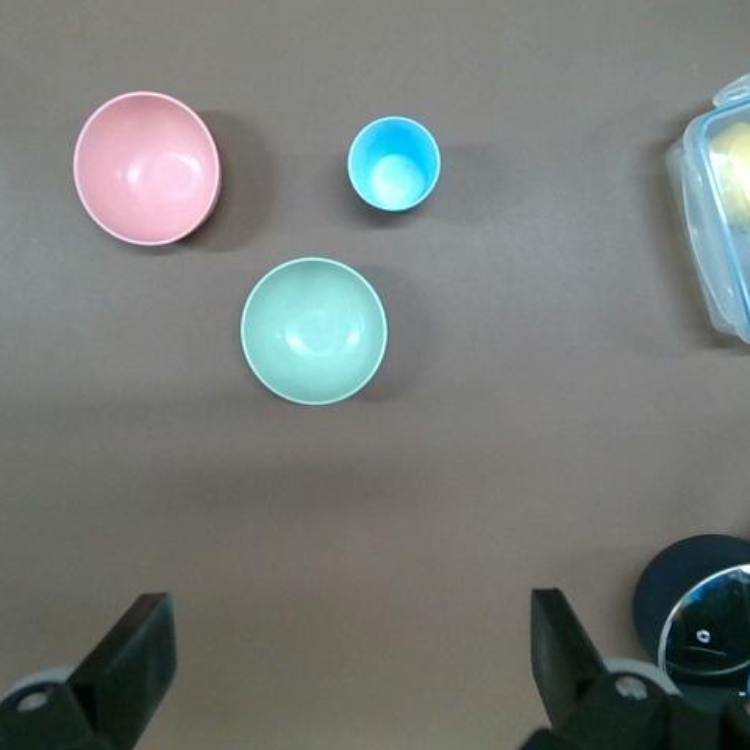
Operator: is the blue bowl at <392, 155> thinner than 0.15 metres across
Return a boolean.
Robot: true
Operator: will need to grip the green bowl at <313, 319>, how wide is it
A rough figure will do.
Robot: 0.14 metres
Operator: how far apart the blue bowl at <392, 155> and the green bowl at <313, 319>
A rough figure will do.
Robot: 0.18 metres
